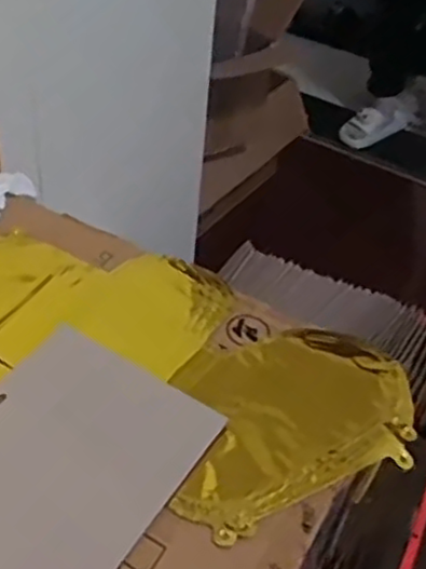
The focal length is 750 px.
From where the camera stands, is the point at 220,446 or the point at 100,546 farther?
the point at 220,446

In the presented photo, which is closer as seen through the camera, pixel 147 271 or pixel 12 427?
pixel 12 427

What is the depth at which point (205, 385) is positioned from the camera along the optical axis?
24.29 inches

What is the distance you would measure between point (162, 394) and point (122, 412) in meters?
0.038

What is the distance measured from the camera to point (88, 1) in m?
1.357

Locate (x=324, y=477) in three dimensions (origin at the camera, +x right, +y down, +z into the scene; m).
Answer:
(0.082, 0.143, 0.576)

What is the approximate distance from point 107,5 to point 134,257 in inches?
32.28

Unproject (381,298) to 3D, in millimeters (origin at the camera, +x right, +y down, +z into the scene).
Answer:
(242, 19, 1092)

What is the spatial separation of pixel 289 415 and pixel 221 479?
0.083 meters

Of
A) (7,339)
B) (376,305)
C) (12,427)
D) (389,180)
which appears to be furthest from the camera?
(389,180)

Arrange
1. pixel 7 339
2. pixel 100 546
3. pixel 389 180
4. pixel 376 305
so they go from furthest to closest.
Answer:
1. pixel 389 180
2. pixel 376 305
3. pixel 7 339
4. pixel 100 546

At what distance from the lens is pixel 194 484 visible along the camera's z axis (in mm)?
552

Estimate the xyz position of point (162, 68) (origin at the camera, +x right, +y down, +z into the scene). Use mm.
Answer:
(-104, -442, 1501)

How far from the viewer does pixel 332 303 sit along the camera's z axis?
1115 millimetres

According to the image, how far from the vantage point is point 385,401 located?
24.79 inches

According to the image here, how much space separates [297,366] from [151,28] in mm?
980

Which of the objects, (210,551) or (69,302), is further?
(69,302)

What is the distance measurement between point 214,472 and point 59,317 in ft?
0.663

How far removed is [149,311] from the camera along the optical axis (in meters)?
0.683

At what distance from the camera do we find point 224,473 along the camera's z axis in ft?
1.836

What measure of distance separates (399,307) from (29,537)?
2.356 feet

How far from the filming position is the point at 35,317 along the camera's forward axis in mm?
660

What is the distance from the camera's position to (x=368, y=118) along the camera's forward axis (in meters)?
2.793
